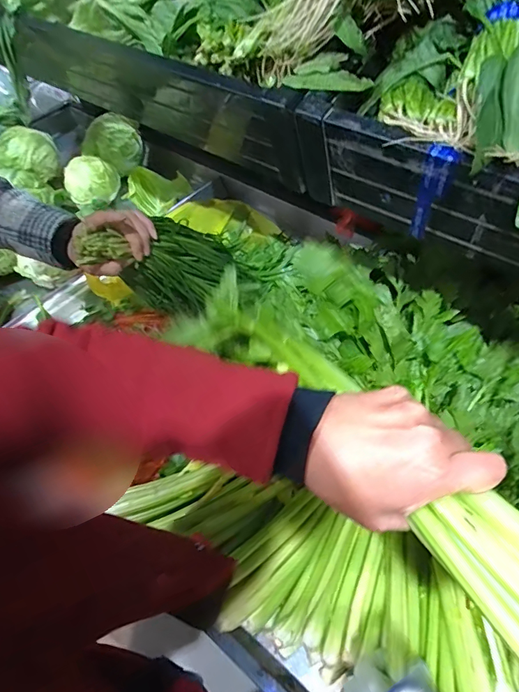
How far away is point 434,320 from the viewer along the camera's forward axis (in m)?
0.660

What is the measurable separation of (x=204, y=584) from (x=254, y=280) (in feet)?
1.702

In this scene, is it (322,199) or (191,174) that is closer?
(322,199)

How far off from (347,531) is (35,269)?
83.3 cm

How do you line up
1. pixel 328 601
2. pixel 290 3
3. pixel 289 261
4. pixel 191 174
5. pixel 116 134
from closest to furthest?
1. pixel 290 3
2. pixel 328 601
3. pixel 289 261
4. pixel 116 134
5. pixel 191 174

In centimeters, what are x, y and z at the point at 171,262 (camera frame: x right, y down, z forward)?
(-12.1, -11.5, 61.9)

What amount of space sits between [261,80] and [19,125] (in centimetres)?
107.2

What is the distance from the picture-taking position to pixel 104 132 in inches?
49.16

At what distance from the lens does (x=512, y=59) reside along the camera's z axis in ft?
1.183

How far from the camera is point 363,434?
0.261m

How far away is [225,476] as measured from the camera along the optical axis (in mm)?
596

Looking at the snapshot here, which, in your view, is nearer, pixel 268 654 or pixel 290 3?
pixel 290 3

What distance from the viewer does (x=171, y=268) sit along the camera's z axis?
621mm

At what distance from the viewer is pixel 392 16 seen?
443 millimetres

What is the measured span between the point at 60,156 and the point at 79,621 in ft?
4.766

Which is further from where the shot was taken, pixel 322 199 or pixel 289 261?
pixel 289 261

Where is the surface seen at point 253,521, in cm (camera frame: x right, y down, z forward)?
(-0.8, 22.5, 57.6)

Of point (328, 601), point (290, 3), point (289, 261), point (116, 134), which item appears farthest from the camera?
point (116, 134)

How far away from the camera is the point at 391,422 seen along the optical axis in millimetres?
260

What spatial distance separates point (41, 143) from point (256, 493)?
115.8 cm

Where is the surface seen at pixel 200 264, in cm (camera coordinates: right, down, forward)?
(-8.9, -12.2, 67.4)

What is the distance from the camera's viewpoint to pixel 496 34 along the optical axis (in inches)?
14.51

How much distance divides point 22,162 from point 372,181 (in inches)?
42.56
